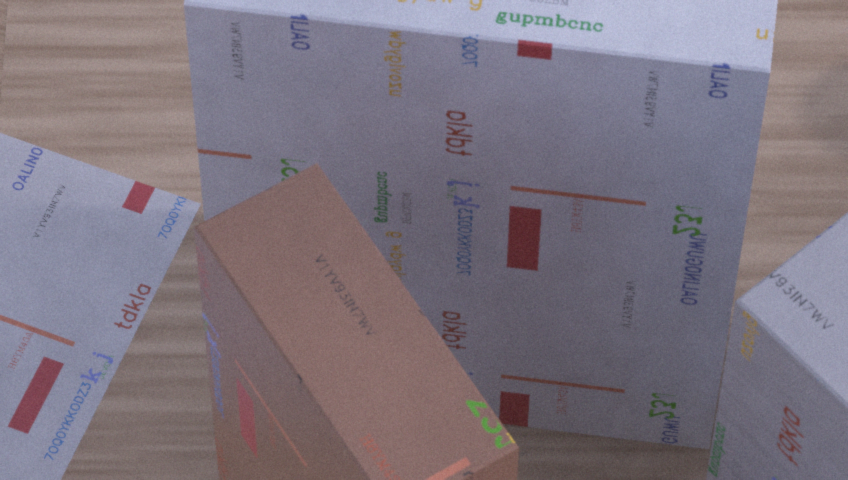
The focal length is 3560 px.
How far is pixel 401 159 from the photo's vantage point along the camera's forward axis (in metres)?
0.970

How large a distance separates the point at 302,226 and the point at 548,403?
0.648 ft

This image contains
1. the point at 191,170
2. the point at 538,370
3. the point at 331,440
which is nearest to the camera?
the point at 331,440

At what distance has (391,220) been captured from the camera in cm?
99.9

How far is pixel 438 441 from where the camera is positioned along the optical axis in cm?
87.3

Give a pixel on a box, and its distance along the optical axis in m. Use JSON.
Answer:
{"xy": [517, 178], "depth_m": 0.971}

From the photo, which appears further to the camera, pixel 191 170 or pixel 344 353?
pixel 191 170

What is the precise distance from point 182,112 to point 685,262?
223 millimetres

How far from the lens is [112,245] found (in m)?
1.128

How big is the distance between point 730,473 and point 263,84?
0.161 metres

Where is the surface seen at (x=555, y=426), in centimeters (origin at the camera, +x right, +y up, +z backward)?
(4.0, -5.7, -109.3)

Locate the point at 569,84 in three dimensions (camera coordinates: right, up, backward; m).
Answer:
(0.038, 0.041, -0.927)

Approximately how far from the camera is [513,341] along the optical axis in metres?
1.050

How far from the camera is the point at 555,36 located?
0.914 m

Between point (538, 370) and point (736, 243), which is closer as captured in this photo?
point (736, 243)

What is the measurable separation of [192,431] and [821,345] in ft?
0.940

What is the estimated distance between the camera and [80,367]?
1106mm

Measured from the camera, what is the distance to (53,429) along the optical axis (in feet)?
3.593
